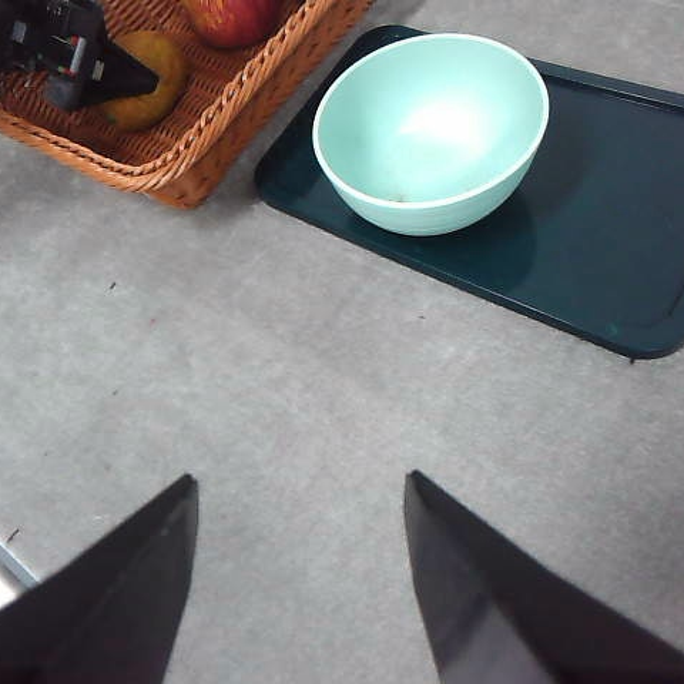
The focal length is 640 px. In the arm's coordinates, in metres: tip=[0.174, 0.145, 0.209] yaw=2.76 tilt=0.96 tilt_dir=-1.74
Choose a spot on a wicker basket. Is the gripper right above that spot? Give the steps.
Wicker basket: at (177, 160)
Where the gripper would land: (422, 631)
Gap right in the picture ≈ -0.105 m
Gap up in the picture ≈ 0.237 m
Picture right, in the arm's axes = (cos(yaw), sin(yaw)) = (cos(2.76), sin(2.76)) = (-0.928, 0.372)
Picture up, in the arm's axes = (-sin(yaw), cos(yaw)) = (-0.372, -0.928)
Move = gap right * picture right + gap up * picture up = -0.105 * (-0.928, 0.372) + 0.237 * (-0.372, -0.928) = (0.009, -0.259) m
New position = tip + move = (0.174, 0.145) + (0.009, -0.259) = (0.183, -0.114) m
Length of the move = sqrt(0.009^2 + (-0.259)^2) = 0.259 m
Lined up (within 0.02 m)? 0.259 >= 0.02, so no
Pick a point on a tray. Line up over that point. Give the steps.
Tray: at (610, 248)
Where the gripper would land: (422, 631)
Gap right in the picture ≈ 0.115 m
Gap up in the picture ≈ 0.180 m
Picture right, in the arm's axes = (cos(yaw), sin(yaw)) = (cos(2.76), sin(2.76)) = (-0.928, 0.372)
Picture up, in the arm's axes = (-sin(yaw), cos(yaw)) = (-0.372, -0.928)
Move = gap right * picture right + gap up * picture up = 0.115 * (-0.928, 0.372) + 0.180 * (-0.372, -0.928) = (-0.174, -0.124) m
New position = tip + move = (0.174, 0.145) + (-0.174, -0.124) = (0.000, 0.021) m
Length of the move = sqrt((-0.174)^2 + (-0.124)^2) = 0.214 m
Lined up before moving (within 0.02 m)? 0.214 >= 0.02, so no
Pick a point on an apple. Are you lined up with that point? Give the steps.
Apple: at (227, 24)
Where the gripper would land: (422, 631)
Gap right in the picture ≈ -0.087 m
Gap up in the picture ≈ 0.371 m
Picture right, in the arm's axes = (cos(yaw), sin(yaw)) = (cos(2.76), sin(2.76)) = (-0.928, 0.372)
Picture up, in the arm's axes = (-sin(yaw), cos(yaw)) = (-0.372, -0.928)
Move = gap right * picture right + gap up * picture up = -0.087 * (-0.928, 0.372) + 0.371 * (-0.372, -0.928) = (-0.057, -0.377) m
New position = tip + move = (0.174, 0.145) + (-0.057, -0.377) = (0.117, -0.232) m
Length of the move = sqrt((-0.057)^2 + (-0.377)^2) = 0.381 m
Lined up (within 0.02 m)? 0.381 >= 0.02, so no
